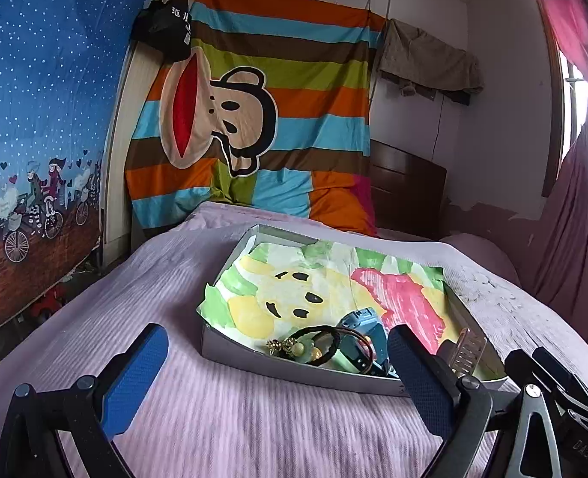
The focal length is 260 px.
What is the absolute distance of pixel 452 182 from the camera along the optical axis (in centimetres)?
160.0

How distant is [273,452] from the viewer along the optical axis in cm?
12.8

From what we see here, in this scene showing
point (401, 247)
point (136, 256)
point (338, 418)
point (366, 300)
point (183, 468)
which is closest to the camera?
point (183, 468)

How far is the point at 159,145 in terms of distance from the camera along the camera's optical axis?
43.04 inches

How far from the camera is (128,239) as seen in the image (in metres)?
1.241

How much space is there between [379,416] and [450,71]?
6.682 ft

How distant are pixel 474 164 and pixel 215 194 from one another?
1584 mm

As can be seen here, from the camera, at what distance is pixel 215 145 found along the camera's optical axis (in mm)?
1169

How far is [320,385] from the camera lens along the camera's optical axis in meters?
0.188

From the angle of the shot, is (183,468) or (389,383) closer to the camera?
(183,468)

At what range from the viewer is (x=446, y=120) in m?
1.535

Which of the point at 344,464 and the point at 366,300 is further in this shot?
the point at 366,300

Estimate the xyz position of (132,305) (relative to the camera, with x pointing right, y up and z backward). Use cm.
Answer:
(-14.3, -5.8, -19.8)

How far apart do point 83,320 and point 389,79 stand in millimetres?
1925

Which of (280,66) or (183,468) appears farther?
(280,66)

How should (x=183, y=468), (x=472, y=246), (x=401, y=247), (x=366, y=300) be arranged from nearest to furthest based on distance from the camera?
(x=183, y=468) < (x=366, y=300) < (x=401, y=247) < (x=472, y=246)

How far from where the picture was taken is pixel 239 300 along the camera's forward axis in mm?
261

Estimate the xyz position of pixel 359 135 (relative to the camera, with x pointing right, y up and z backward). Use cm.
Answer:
(39.3, 60.9, -144.1)

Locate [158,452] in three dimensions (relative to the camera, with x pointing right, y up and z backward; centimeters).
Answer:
(-7.3, -11.7, -9.5)

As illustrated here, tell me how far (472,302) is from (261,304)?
0.376 m

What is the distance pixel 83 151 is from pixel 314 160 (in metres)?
1.088

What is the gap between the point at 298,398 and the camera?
6.92 inches

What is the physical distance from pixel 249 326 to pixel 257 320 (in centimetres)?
1.5
